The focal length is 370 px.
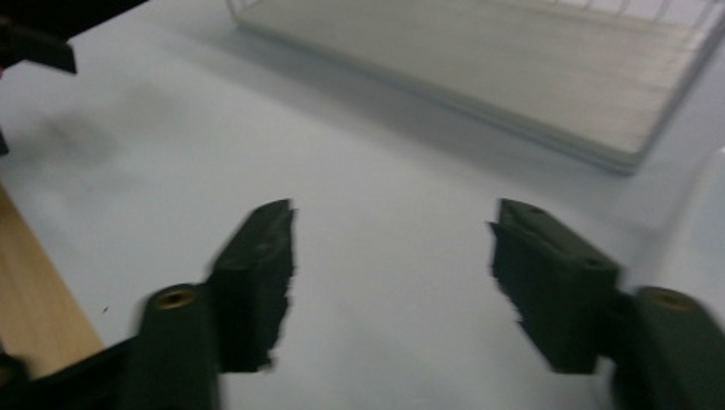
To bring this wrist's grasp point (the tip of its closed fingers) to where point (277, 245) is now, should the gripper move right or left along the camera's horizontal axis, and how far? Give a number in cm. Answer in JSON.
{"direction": "left", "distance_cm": 2.7}

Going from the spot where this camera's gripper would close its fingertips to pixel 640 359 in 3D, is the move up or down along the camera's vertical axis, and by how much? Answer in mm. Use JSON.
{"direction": "down", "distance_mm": 18}

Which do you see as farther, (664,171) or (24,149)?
(24,149)

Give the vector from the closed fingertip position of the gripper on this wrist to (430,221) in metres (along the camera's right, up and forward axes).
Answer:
(0.031, -0.003, 0.107)

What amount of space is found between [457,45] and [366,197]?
0.16 m

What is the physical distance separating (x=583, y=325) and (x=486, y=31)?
296 millimetres

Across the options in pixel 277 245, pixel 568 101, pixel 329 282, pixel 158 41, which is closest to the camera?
pixel 277 245

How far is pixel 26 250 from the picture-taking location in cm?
26.4

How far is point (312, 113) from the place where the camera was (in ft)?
0.97

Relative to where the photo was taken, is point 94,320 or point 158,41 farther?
point 158,41

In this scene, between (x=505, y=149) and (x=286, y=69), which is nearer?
(x=505, y=149)

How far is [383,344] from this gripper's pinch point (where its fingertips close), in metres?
0.09

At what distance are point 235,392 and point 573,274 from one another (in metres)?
0.16

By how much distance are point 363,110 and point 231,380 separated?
0.20 meters

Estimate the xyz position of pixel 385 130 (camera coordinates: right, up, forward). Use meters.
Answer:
(0.017, 0.054, 0.272)

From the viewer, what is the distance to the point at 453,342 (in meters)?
0.18

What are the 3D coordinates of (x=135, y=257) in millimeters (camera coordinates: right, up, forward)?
(-142, -33, 232)

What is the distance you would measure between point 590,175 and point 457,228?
89 mm

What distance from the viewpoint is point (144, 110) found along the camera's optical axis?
332mm

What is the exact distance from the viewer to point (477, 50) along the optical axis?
0.961 ft

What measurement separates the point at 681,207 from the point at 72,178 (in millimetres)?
408

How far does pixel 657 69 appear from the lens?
250 millimetres

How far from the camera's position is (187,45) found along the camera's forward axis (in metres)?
0.40

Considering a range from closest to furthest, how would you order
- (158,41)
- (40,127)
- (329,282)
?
(329,282)
(40,127)
(158,41)

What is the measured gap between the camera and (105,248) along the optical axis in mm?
238

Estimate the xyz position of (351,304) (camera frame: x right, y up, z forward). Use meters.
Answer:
(-0.005, -0.052, 0.194)

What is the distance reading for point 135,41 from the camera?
423 mm
